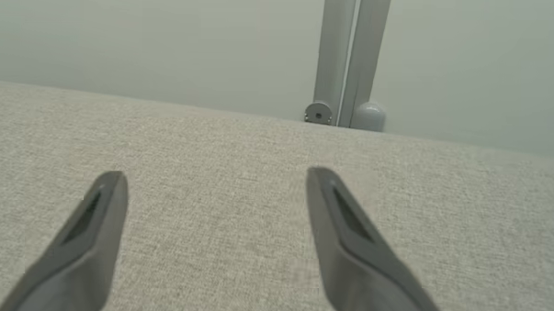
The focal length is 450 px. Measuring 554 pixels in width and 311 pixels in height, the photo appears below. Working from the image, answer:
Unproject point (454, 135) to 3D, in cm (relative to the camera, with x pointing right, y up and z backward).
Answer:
(22.6, 2.6, -63.1)

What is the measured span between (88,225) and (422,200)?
0.213 metres

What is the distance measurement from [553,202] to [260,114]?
42.6cm

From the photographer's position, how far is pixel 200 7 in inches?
23.13

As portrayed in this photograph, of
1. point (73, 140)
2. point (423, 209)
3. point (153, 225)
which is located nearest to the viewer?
point (153, 225)

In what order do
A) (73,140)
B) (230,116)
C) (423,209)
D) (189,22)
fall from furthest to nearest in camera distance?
(189,22)
(230,116)
(73,140)
(423,209)

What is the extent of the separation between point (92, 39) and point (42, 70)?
0.122m

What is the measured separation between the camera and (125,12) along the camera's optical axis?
24.02 inches

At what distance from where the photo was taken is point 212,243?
0.702 feet

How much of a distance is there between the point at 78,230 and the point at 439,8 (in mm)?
547

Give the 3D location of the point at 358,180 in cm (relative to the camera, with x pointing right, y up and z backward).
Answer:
(4.6, -1.4, -27.5)

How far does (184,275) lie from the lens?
0.645ft

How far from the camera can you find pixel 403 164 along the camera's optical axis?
0.982 feet

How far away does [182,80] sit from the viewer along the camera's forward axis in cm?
65.2

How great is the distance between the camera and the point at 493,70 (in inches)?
22.64

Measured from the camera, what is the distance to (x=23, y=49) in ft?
2.215

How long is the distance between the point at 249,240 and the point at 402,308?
14.9cm

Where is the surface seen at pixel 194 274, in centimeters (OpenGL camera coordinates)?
(-3.6, -5.3, -19.7)

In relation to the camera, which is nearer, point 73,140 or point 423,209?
point 423,209

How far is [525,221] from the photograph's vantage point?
0.845ft

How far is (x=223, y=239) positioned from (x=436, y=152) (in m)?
0.174

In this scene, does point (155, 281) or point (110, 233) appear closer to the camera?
point (110, 233)

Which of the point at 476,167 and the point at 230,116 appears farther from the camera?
the point at 230,116
